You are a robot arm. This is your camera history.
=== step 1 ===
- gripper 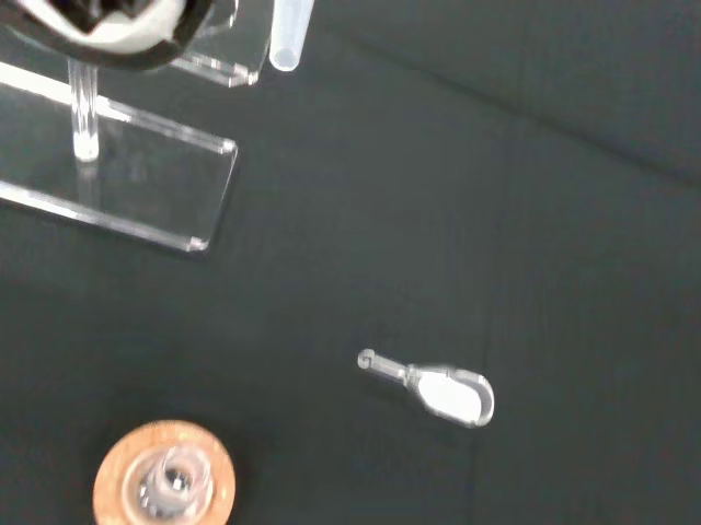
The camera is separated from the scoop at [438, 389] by twenty inches.
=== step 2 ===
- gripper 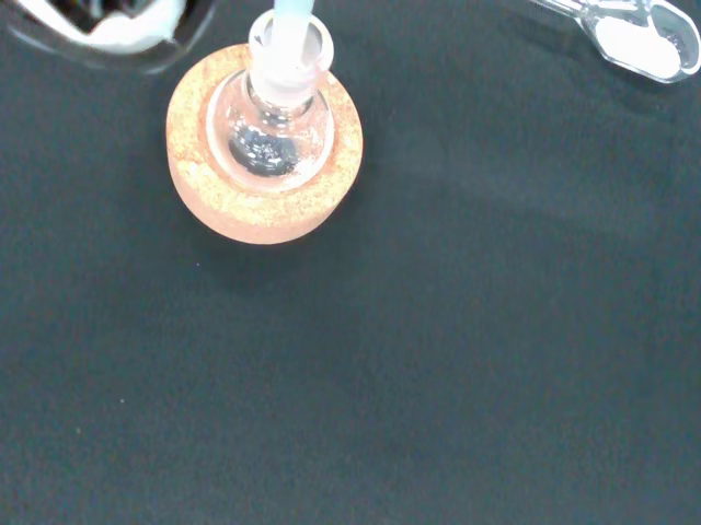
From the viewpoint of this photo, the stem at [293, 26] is eight inches away.
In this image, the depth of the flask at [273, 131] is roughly ten inches.
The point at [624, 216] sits thirteen inches from the camera.
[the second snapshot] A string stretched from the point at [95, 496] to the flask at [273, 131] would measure six inches.
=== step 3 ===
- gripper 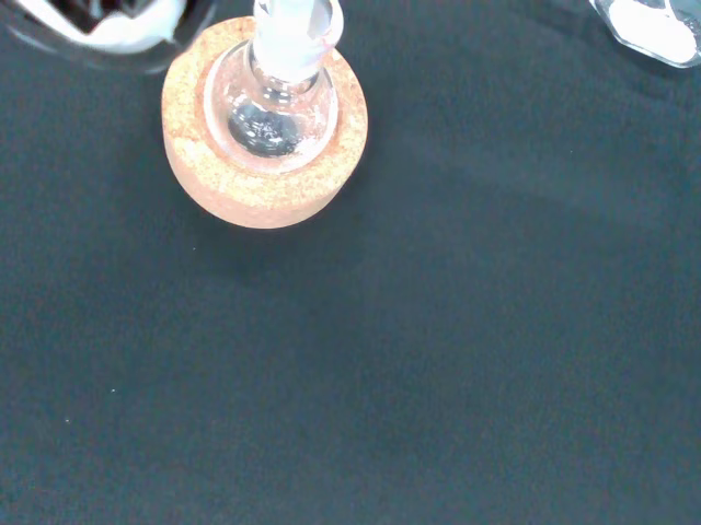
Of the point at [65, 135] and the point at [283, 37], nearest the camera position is the point at [283, 37].
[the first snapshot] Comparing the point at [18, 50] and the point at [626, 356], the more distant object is the point at [626, 356].
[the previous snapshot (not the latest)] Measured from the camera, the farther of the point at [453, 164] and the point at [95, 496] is the point at [453, 164].
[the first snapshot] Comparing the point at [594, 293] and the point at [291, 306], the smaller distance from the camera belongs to the point at [291, 306].
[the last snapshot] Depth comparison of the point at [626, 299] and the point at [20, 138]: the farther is the point at [626, 299].
